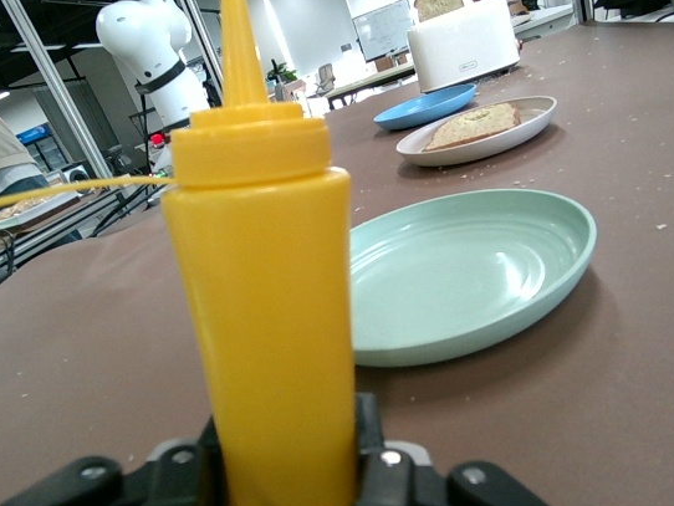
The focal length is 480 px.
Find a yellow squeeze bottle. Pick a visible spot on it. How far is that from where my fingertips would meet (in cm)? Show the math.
Where the fingertips would meet: at (302, 421), depth ≈ 16.4 cm
Yellow squeeze bottle: at (258, 211), depth ≈ 8.5 cm
Forward = object depth - fingertip depth = 8.5 - 16.4 = -7.9 cm
Right of the fingertips ≈ -0.3 cm
Down from the fingertips ≈ -6.6 cm
Total distance = √(forward² + right² + down²) = √((-7.9)² + (-0.3)² + (-6.6)²) = 10.3 cm
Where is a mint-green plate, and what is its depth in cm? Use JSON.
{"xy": [457, 271], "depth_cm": 32.0}
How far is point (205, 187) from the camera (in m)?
0.087
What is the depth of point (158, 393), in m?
0.318
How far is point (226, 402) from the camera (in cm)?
10.4
